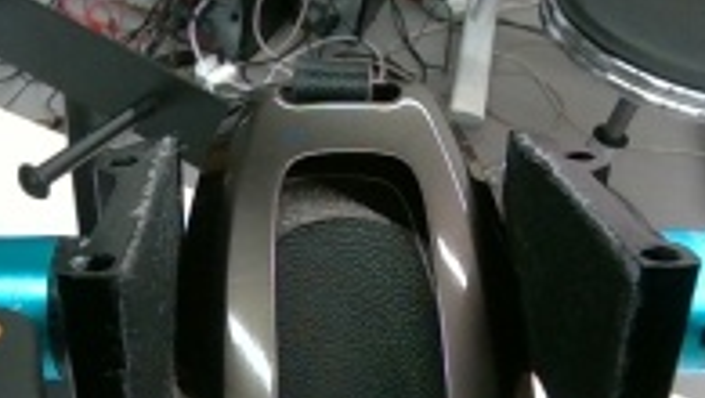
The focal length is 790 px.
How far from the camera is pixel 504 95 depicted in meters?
1.703

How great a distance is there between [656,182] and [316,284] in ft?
5.307

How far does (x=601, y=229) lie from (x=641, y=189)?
1.578m

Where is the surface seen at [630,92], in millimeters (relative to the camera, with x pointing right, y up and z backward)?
(305, 117, -908)

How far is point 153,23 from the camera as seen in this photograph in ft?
5.237

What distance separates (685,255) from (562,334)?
0.060 feet

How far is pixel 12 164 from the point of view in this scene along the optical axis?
0.417m

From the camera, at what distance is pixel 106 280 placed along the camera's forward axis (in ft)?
0.245

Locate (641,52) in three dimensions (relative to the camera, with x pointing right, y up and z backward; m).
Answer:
(0.311, 0.158, -0.896)

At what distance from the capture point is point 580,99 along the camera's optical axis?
1.755m

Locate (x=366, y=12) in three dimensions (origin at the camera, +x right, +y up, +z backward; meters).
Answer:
(0.026, 0.399, -1.728)

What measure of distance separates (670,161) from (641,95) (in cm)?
83.0

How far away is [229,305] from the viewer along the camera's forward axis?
0.093m

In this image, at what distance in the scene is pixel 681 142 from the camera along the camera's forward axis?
1.725m

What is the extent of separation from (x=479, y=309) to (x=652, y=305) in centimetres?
2.4

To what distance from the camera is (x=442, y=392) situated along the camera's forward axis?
9.5 centimetres

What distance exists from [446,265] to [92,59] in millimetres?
136

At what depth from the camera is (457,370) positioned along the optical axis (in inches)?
3.79
